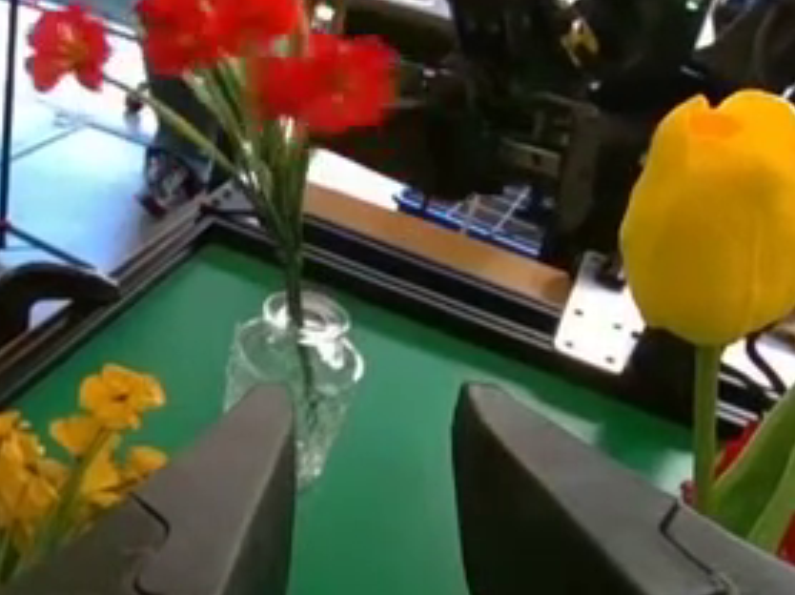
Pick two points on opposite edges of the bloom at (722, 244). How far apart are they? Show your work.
Actual span ≈ 4.3 cm
Endpoints: (722, 104), (722, 344)
Apparent span = 344 − 104 = 240 px
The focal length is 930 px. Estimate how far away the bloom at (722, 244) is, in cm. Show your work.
Distance from the camera = focal length × actual span ÷ apparent span = 930 × 4.3 ÷ 240 = 16.7 cm
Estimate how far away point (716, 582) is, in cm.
6.1
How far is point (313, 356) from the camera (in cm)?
49.4
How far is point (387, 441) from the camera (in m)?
0.568
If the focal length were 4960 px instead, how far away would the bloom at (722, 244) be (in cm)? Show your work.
Distance from the camera = focal length × actual span ÷ apparent span = 4960 × 4.3 ÷ 240 = 88.9 cm
